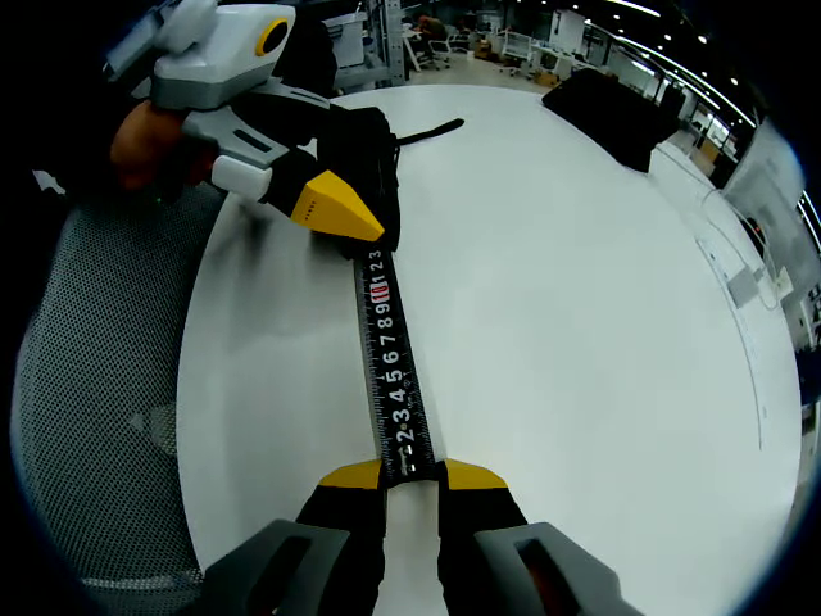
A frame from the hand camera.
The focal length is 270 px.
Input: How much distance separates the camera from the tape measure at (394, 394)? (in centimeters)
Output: 11.7 centimeters
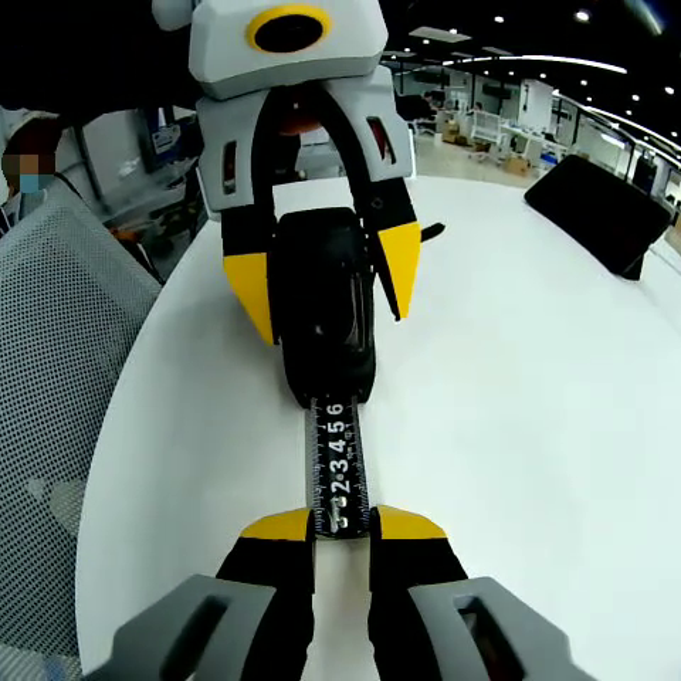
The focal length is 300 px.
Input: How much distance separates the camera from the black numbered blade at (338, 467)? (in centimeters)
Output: 12.9 centimeters
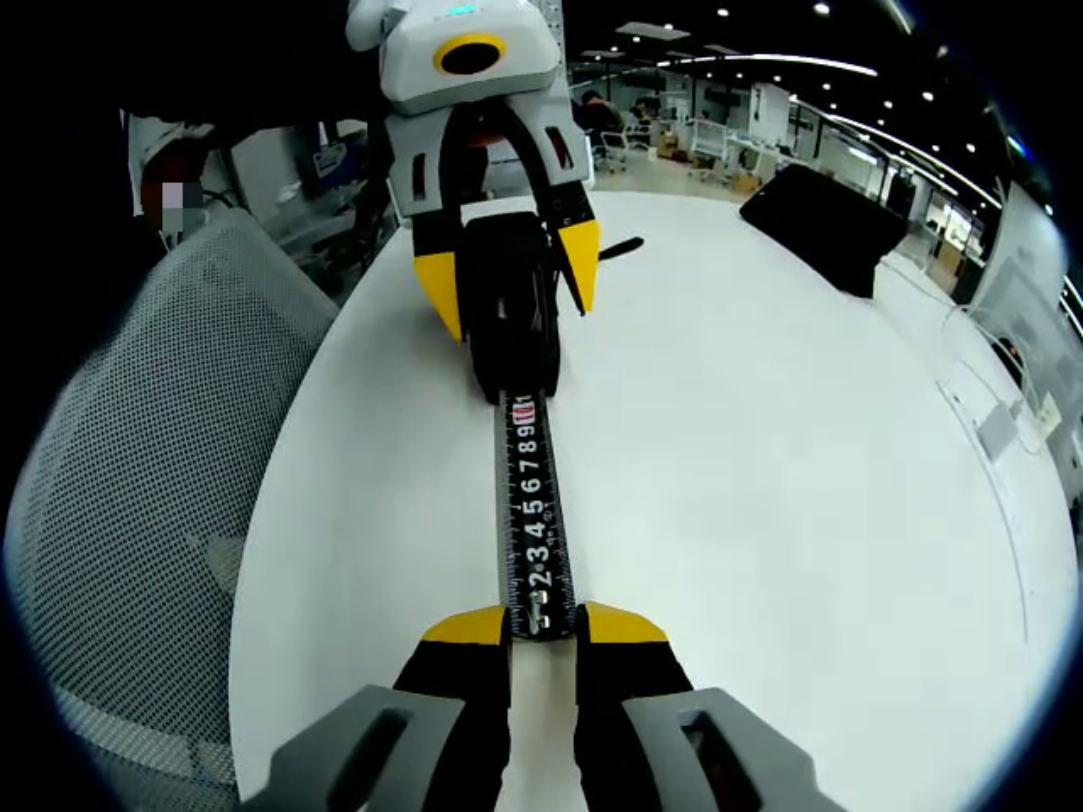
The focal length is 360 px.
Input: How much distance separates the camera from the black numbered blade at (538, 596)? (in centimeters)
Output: 11.8 centimeters
